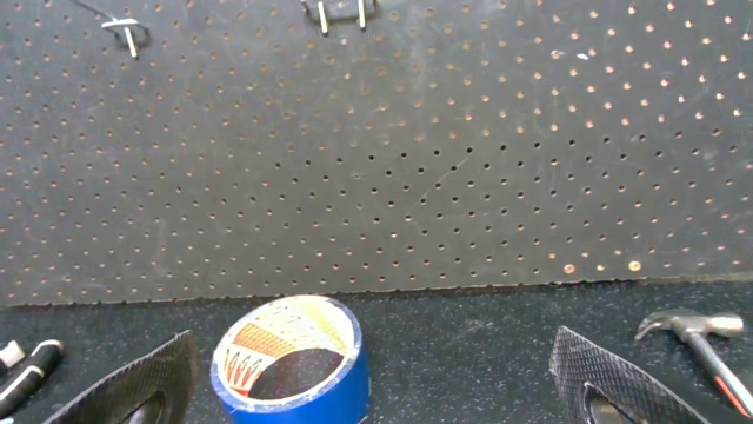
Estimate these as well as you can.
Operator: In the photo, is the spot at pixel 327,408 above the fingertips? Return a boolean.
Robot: False
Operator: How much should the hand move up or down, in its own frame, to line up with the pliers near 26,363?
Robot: Down: 0.173 metres
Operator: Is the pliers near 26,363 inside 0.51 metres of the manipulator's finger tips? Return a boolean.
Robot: True
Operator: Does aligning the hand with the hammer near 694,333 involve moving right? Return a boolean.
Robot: True
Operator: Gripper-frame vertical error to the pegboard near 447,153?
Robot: Down: 0.027 metres
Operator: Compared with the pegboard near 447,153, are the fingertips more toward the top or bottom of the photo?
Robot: Bottom
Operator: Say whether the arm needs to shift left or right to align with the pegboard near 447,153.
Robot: right
